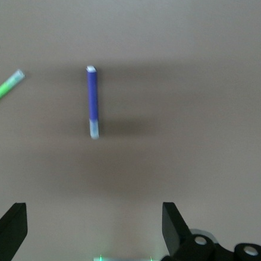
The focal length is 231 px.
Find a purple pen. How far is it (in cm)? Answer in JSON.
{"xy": [92, 101], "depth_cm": 40.5}
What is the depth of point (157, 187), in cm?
47.5
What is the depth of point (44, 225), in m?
0.537
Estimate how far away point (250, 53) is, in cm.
36.3
